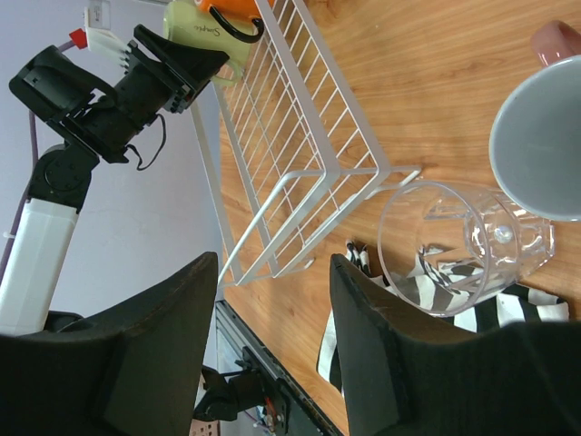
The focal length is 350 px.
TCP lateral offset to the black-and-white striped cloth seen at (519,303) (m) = right 0.169
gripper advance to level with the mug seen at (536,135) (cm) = 6.7
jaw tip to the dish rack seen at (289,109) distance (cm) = 36.9
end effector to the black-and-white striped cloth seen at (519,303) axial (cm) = 3.0
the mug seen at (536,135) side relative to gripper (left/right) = right
